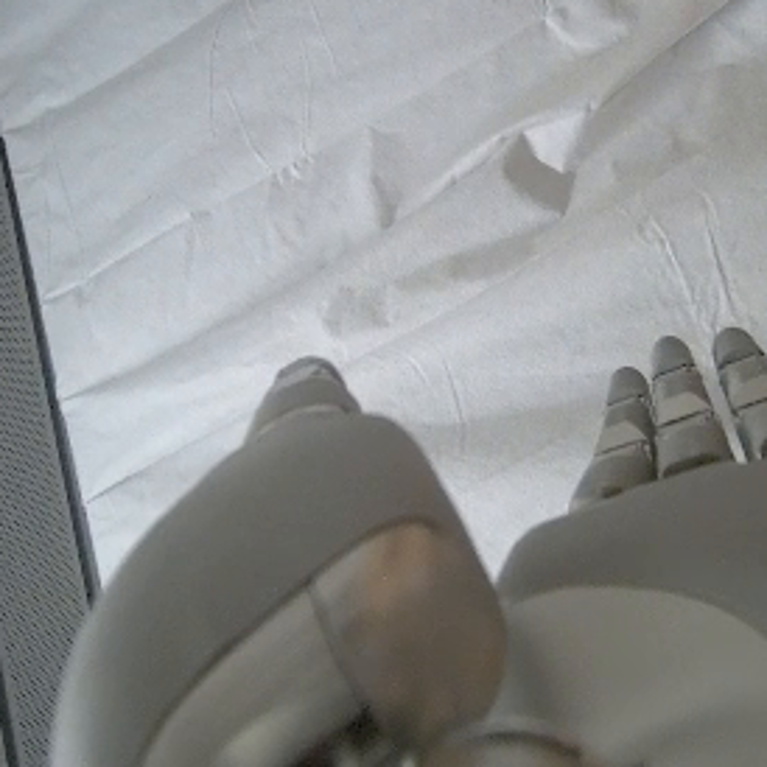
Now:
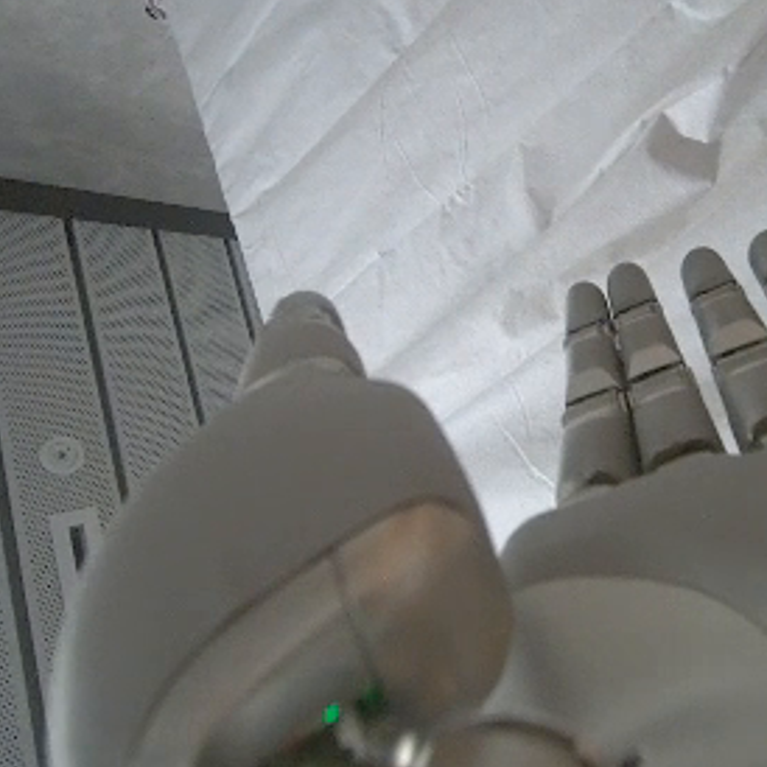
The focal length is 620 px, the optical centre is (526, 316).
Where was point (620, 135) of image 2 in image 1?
[477, 145]
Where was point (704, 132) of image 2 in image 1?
[560, 162]
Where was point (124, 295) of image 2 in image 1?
out of view
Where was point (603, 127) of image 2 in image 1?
[461, 131]
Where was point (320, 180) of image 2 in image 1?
[127, 113]
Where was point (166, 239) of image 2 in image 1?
out of view
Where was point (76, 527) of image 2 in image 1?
out of view
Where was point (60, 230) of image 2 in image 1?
out of view
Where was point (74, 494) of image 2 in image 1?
out of view
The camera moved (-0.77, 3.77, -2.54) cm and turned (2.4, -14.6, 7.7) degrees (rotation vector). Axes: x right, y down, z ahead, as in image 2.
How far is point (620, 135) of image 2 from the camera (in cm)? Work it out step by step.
Match in image 1: (477, 145)
Lens distortion: small, but non-square pixels can throw off triangulation
Depth ≈ 61.6 cm
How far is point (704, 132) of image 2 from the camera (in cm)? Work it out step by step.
Match in image 1: (560, 162)
Lens distortion: small, but non-square pixels can throw off triangulation
Depth ≈ 57.5 cm
